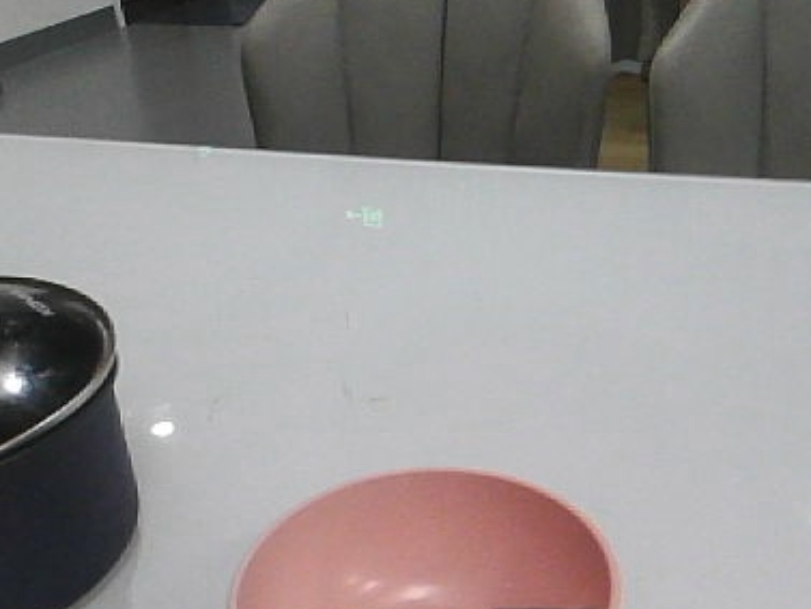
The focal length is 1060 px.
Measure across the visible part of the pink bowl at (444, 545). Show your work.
Actual size ~ 13.5 cm
Edge pixels: (233, 601), (611, 558)
Apparent size = sqrt((611 - 233)**2 + (601 - 558)**2) = 380 px
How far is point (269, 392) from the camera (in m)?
0.602
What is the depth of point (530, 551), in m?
0.415
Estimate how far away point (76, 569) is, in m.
0.446
